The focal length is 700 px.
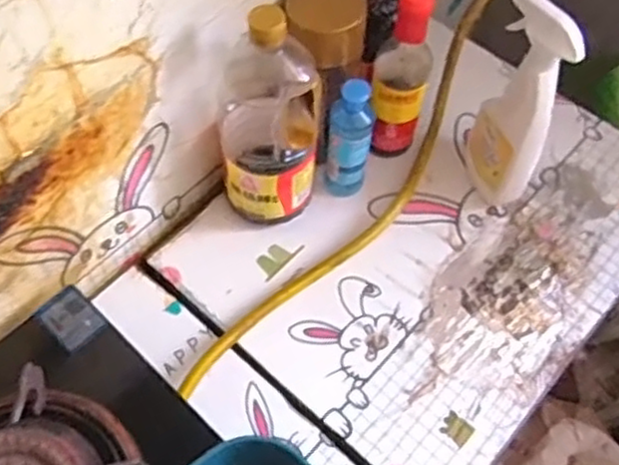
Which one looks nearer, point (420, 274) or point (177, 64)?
point (177, 64)

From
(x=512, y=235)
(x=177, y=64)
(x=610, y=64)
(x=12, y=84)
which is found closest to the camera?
(x=12, y=84)

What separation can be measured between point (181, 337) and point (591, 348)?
919 mm

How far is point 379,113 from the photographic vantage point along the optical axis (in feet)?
2.76

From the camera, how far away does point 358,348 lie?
0.77 m

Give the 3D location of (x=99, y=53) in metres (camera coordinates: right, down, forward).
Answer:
(-0.176, -0.150, 0.576)

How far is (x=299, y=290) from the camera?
31.18 inches

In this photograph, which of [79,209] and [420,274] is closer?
[79,209]

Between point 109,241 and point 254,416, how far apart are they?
248 millimetres

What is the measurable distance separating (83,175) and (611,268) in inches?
23.91

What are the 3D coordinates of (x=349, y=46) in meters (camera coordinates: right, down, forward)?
(0.043, -0.202, 0.761)

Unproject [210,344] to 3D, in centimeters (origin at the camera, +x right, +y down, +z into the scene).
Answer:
(-10.9, 12.4, 76.7)

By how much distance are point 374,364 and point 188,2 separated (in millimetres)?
419

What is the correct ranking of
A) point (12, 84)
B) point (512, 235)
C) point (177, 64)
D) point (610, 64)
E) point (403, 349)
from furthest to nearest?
1. point (610, 64)
2. point (512, 235)
3. point (403, 349)
4. point (177, 64)
5. point (12, 84)

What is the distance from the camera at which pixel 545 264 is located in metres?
0.83

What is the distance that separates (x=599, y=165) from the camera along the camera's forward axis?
0.91 m

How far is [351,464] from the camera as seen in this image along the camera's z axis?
0.70 meters

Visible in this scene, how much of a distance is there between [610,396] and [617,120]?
1.835 ft

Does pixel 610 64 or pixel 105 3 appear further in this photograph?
pixel 610 64

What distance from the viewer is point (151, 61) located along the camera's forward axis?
2.093 ft

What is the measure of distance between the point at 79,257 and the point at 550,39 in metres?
0.53

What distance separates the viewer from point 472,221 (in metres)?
0.86

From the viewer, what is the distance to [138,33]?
0.60 metres
